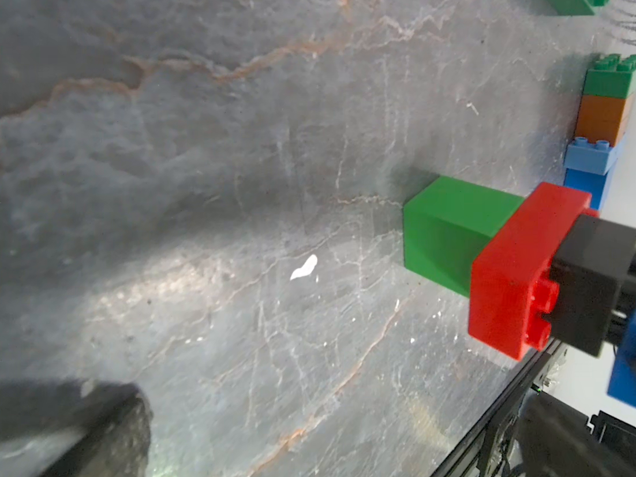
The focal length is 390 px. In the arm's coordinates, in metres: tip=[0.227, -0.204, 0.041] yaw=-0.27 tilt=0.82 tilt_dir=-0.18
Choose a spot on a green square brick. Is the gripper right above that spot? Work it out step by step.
Green square brick: at (613, 77)
Where the gripper would land: (248, 340)
Offset right in the image ≈ 0.345 m
Offset up in the image ≈ 0.040 m
Image right, in the arm's axes = (cos(yaw), sin(yaw)) = (cos(-0.27), sin(-0.27)) = (0.964, -0.267)
Image up, in the arm's axes = (-sin(yaw), cos(yaw)) = (0.267, 0.964)
Move = offset right * image right + offset up * image up = 0.345 * (0.964, -0.267) + 0.040 * (0.267, 0.964) = (0.343, -0.054) m
Target = tip + move = (0.227, -0.204) + (0.343, -0.054) = (0.570, -0.258) m
Distance to move = sqrt(0.343^2 + (-0.054)^2) = 0.347 m
Lined up (within 0.02 m)? 0.347 >= 0.02, so no
